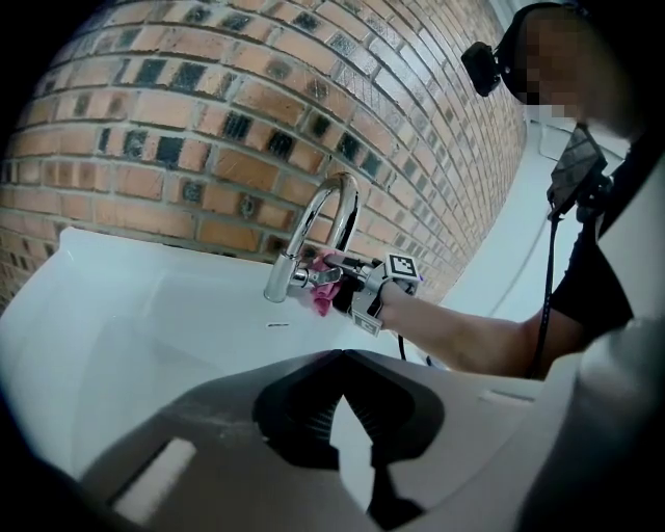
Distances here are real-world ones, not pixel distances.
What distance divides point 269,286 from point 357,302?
0.169m

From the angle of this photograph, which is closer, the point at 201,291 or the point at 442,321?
the point at 442,321

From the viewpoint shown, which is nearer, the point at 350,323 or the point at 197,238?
the point at 197,238

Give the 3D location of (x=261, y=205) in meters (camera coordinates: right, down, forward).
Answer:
(-0.136, -0.118, 0.262)

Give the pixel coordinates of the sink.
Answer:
(125, 312)

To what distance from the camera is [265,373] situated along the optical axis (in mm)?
66

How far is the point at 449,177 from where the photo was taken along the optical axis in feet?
1.363

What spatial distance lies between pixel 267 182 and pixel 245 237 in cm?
11.4

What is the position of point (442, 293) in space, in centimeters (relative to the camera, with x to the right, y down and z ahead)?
(79.4, 18.3, 102.9)

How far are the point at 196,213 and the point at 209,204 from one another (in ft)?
0.096

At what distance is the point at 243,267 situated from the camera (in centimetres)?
30.0

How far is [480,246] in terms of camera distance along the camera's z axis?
3.105 ft

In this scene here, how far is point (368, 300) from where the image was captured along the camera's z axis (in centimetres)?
26.0

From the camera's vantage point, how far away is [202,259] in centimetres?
25.1

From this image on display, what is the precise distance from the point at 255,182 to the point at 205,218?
0.112 m

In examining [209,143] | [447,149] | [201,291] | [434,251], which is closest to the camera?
[209,143]

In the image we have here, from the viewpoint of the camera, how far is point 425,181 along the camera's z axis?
0.385 meters

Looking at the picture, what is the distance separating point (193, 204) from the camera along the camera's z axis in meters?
0.205
